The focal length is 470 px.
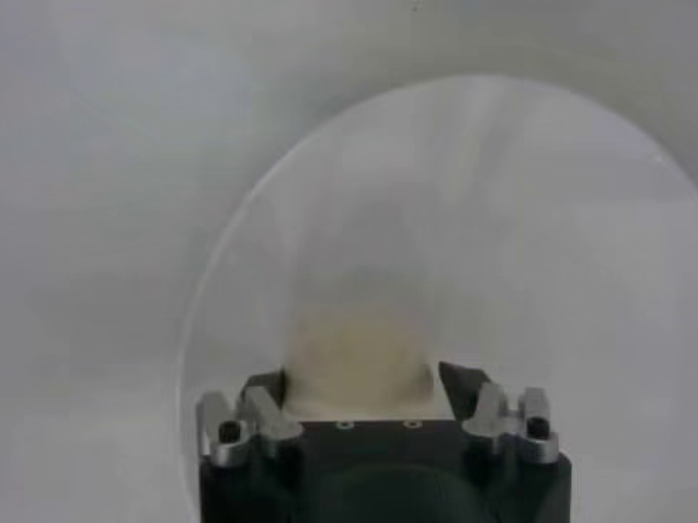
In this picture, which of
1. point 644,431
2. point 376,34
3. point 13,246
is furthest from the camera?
point 644,431

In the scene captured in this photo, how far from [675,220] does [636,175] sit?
3.5 centimetres

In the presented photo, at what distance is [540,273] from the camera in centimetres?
25.9

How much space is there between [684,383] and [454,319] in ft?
0.481

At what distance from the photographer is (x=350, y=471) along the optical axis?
0.137 meters

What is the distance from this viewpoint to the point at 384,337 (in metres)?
0.240

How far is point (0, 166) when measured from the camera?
0.214 meters

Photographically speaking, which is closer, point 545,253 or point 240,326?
point 240,326

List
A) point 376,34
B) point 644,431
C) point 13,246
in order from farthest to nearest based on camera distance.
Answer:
point 644,431 > point 376,34 > point 13,246

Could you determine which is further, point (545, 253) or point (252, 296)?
point (545, 253)

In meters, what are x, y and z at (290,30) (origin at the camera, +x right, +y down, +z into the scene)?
(-0.030, -0.117, 0.238)

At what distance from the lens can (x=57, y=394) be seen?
0.219 m

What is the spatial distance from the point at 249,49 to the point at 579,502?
0.308m

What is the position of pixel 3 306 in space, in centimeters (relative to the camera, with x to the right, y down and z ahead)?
(-16.1, 2.1, 21.5)

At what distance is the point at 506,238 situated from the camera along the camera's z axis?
0.254 meters

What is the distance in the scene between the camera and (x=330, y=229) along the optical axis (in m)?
0.230

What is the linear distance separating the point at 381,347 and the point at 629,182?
0.527 ft

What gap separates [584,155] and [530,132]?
34 mm

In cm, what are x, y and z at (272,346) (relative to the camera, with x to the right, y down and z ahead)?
(-3.8, 4.2, 23.3)

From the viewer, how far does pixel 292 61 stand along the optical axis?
0.238 m

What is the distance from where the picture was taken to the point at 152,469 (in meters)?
0.227

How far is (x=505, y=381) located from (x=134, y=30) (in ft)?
0.857

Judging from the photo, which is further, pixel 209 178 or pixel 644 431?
pixel 644 431
